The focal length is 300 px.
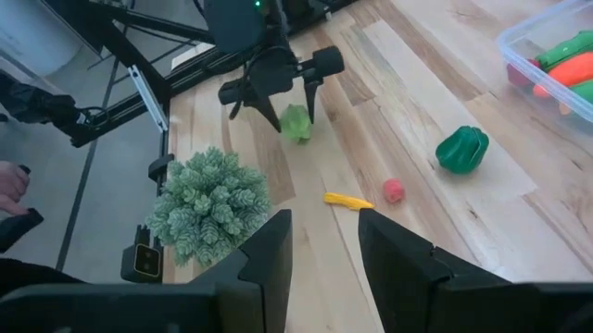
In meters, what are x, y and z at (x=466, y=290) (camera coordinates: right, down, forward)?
(0.028, 0.020, 0.049)

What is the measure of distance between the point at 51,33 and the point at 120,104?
3960 millimetres

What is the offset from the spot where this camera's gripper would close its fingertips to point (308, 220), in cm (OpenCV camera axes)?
(0.3, 5.1, 29.9)

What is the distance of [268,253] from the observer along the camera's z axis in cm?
7.1

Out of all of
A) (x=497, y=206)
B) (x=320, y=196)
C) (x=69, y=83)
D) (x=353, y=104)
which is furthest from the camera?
(x=69, y=83)

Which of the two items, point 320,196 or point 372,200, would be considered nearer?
point 372,200

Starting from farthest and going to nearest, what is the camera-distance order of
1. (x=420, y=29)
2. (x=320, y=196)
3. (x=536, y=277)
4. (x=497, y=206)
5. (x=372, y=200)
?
(x=420, y=29) → (x=320, y=196) → (x=372, y=200) → (x=497, y=206) → (x=536, y=277)

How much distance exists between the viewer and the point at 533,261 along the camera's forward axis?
0.959ft

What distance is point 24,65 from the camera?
11.711ft

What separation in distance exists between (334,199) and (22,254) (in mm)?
2702

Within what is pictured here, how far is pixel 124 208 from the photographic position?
1979 millimetres

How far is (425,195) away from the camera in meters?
0.366

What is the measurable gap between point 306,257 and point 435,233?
156 mm

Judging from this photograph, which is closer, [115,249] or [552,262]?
[552,262]

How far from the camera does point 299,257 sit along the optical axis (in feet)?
1.262

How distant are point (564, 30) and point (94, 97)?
142.96 inches

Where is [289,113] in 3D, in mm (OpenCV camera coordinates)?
(-13, -86, 468)

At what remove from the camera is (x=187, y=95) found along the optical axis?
69.9 centimetres

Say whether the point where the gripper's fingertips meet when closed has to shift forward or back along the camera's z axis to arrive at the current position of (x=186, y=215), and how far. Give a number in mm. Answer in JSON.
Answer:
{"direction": "forward", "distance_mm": 207}

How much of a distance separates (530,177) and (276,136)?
0.355m

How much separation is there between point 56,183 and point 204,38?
260.1cm

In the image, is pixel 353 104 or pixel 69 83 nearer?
pixel 353 104

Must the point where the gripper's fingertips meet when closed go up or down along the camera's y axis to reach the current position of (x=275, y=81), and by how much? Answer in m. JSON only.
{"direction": "up", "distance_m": 0.127}

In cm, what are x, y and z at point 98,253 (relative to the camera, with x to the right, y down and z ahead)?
(-122.7, 52.4, 183.8)

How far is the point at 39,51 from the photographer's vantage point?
3.556m

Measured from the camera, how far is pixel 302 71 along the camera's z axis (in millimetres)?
424

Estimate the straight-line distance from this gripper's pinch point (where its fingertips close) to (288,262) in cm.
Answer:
2.5
